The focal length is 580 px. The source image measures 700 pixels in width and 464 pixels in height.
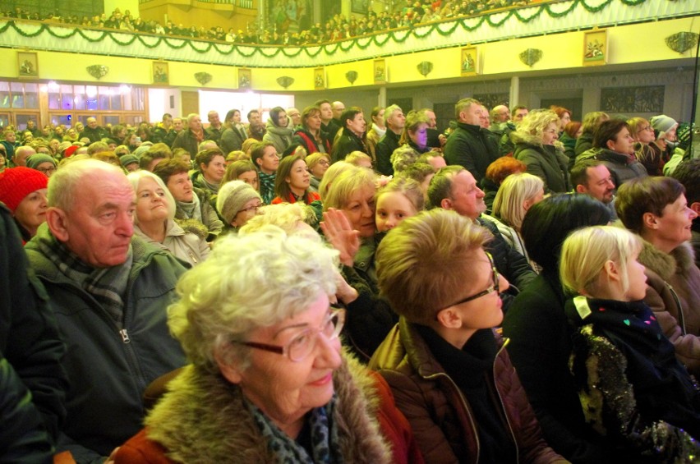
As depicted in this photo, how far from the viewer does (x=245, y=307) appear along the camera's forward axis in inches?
53.5

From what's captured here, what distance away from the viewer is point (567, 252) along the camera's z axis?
7.50ft

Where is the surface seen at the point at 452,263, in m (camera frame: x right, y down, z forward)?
(0.34, 0.10, 1.95)

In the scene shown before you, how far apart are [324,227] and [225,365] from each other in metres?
1.45

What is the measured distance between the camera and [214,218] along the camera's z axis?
5.32 metres

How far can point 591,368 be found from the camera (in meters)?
2.05

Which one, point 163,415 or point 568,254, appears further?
point 568,254

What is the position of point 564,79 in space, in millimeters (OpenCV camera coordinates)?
(5607, -3988, 15148)

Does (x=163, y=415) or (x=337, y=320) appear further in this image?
(x=337, y=320)

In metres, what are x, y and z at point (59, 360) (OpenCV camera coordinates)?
(-0.83, 0.36, 1.65)

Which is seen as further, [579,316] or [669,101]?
[669,101]

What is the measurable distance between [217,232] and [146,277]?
2.15 m

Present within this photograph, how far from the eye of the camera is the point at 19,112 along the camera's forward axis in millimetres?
18875

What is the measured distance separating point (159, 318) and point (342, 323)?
0.99m

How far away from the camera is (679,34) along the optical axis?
37.9 ft

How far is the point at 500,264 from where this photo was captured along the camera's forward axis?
3561mm

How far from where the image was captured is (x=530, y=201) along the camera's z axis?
3889 mm

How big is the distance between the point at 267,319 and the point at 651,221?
246cm

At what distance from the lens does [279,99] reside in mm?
22562

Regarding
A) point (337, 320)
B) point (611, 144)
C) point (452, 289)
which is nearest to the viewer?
point (337, 320)

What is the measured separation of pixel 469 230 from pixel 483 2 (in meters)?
14.5

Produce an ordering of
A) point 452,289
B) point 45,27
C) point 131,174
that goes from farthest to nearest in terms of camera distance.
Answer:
point 45,27
point 131,174
point 452,289

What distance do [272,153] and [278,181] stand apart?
1.23 m
